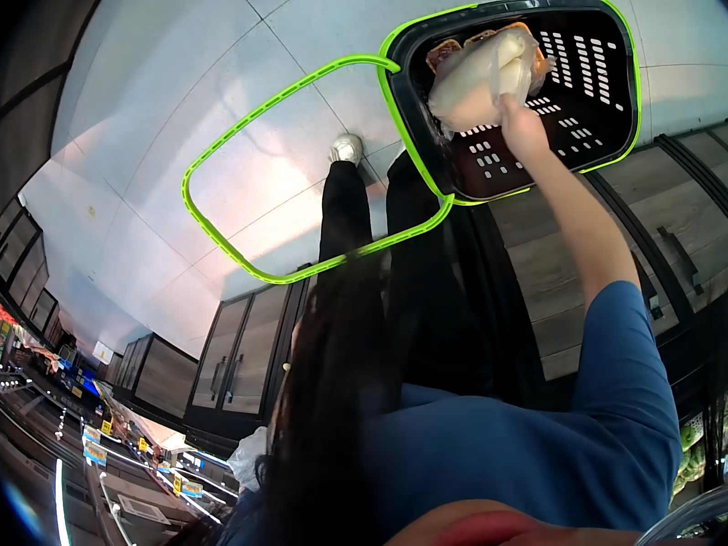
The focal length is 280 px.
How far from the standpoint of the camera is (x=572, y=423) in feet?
0.457

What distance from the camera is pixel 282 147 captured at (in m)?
0.874

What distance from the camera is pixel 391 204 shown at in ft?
2.599

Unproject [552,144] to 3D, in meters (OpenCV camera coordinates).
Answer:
(0.433, -0.296, 0.487)

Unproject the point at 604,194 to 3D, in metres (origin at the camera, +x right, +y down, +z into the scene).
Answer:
(0.783, -0.254, 0.635)

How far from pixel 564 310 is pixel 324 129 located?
0.877m

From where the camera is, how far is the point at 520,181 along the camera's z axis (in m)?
0.474

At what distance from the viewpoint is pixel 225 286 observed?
161.6 cm

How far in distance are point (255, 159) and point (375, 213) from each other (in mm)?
493

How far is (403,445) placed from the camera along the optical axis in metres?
0.179

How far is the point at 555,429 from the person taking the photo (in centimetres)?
14.3

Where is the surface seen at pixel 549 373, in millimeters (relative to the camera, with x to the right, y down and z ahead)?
(407, 230, 494)

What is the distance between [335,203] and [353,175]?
121 millimetres

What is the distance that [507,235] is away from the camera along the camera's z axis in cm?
80.1

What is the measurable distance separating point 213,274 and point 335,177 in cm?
112.7

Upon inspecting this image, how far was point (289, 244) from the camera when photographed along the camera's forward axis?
1.200 metres
